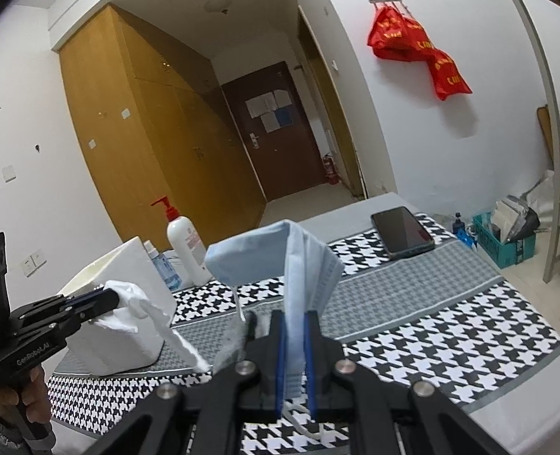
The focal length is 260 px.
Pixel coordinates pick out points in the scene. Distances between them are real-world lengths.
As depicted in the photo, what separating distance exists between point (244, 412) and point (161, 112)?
1.992 m

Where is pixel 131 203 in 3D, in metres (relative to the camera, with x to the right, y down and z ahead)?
(-1.017, -0.186, 1.542)

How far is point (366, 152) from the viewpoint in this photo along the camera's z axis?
1710mm

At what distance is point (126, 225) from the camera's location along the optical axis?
1.611 metres

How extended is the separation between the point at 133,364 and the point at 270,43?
13.770ft

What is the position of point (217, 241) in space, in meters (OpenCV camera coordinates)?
(-0.486, 0.102, 1.940)

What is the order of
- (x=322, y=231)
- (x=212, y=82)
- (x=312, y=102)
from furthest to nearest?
1. (x=312, y=102)
2. (x=212, y=82)
3. (x=322, y=231)

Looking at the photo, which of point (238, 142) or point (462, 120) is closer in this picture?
point (462, 120)

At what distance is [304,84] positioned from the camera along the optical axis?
3.423m

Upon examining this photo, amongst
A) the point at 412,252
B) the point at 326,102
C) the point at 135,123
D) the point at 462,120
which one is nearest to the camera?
the point at 412,252

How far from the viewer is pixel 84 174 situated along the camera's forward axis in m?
1.400

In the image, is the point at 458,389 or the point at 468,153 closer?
the point at 458,389

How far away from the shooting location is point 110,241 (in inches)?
60.35

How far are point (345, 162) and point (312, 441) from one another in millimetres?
2879

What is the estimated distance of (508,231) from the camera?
1010 millimetres

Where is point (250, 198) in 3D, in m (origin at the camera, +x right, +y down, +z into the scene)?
(-0.378, -0.377, 3.315)

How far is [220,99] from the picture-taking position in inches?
130.80

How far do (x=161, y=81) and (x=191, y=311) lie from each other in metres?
2.001

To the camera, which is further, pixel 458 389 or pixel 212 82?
pixel 212 82

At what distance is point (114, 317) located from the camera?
0.173 m

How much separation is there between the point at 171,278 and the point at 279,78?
372.5 centimetres

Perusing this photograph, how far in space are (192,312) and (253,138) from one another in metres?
3.698

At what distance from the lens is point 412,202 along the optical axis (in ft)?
4.357
